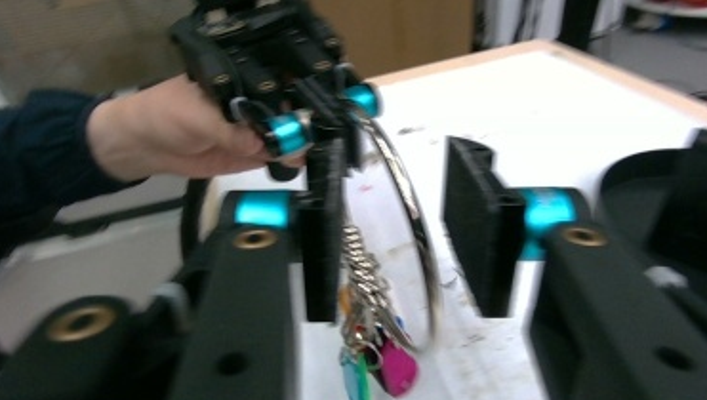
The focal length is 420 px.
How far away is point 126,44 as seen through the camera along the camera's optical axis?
70.51 inches

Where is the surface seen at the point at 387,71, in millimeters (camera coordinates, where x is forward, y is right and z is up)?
(1967, 165, 614)

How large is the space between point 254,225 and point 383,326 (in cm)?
12.3

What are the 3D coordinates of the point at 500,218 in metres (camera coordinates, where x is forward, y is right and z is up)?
(0.081, 0.029, -0.004)

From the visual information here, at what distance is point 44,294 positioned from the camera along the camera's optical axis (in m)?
1.434

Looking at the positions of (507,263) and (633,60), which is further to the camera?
(633,60)

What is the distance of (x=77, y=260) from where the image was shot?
1551mm

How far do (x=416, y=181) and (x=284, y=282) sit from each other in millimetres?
352

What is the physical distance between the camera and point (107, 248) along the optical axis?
1581 millimetres

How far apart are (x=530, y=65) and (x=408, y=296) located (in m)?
0.461

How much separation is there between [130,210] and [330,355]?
5.389ft

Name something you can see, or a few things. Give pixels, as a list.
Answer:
- ring [416,225]

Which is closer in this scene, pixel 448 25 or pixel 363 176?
pixel 363 176

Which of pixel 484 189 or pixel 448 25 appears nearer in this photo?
pixel 484 189

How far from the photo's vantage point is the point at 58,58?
68.58 inches

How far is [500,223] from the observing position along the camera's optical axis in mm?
81

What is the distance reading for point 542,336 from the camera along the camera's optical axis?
75mm

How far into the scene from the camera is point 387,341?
0.619 ft
